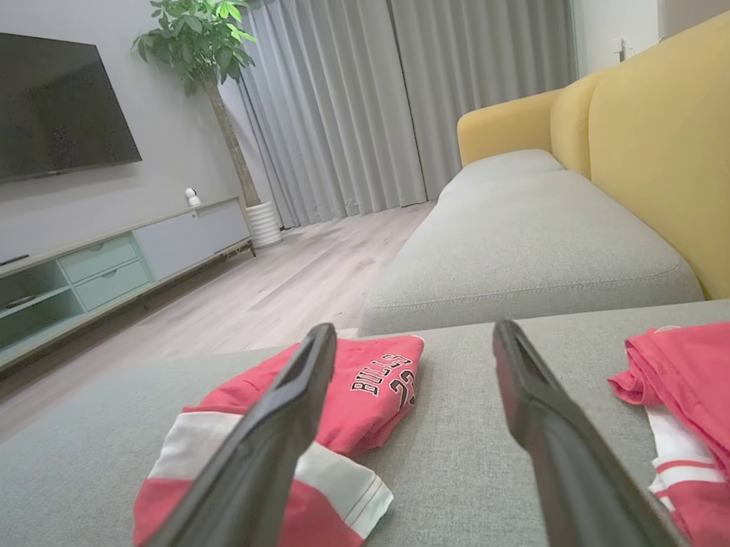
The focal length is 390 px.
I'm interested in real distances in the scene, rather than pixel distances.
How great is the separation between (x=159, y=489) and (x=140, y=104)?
341.6 cm

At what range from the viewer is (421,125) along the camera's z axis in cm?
364.0

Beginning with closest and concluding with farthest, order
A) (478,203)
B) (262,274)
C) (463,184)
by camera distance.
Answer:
1. (478,203)
2. (463,184)
3. (262,274)

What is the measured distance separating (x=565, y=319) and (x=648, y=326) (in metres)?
0.080

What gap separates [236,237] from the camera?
10.333 feet

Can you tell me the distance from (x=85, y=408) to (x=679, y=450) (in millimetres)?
636

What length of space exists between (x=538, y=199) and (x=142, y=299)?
2473 millimetres

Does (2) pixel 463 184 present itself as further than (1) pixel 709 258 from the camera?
Yes

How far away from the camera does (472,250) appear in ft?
2.432

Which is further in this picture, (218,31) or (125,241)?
(218,31)

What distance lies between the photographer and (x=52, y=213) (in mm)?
2363

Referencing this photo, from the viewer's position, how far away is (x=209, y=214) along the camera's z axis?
2.933m

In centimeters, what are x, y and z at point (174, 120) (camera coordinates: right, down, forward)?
(-145.9, -117.4, 326.0)

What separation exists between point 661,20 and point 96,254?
2728 millimetres

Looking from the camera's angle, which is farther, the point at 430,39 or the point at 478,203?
the point at 430,39

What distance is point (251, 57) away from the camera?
346.8 centimetres

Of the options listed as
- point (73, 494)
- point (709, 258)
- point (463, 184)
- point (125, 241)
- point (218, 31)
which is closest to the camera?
point (73, 494)

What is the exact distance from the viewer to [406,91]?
3576 millimetres

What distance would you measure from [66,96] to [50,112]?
15.6cm

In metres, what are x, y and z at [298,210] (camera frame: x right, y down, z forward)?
(-0.688, -0.654, 4.285)

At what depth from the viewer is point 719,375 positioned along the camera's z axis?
21.1 centimetres

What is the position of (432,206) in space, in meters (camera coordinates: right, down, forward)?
(0.603, -0.594, 3.500)

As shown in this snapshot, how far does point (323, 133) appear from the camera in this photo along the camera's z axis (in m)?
3.919
